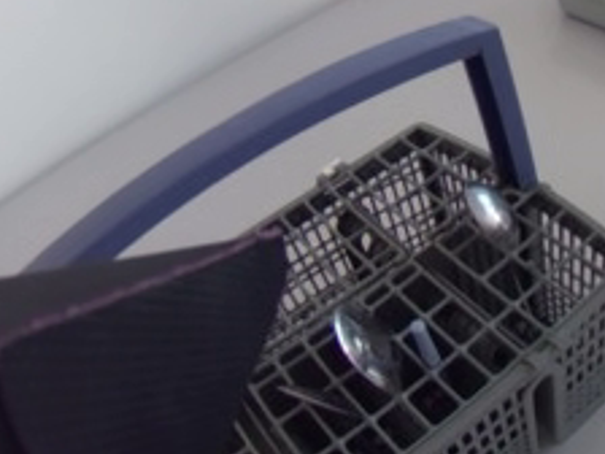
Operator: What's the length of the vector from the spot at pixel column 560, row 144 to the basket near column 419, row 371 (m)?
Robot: 0.290 m
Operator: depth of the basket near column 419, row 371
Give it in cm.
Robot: 22.7 cm
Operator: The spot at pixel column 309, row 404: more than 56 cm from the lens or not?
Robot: no
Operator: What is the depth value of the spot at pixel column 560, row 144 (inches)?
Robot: 17.4 in
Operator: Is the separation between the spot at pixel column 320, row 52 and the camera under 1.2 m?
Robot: yes
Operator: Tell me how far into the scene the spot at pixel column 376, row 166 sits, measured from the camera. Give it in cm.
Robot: 31.8 cm
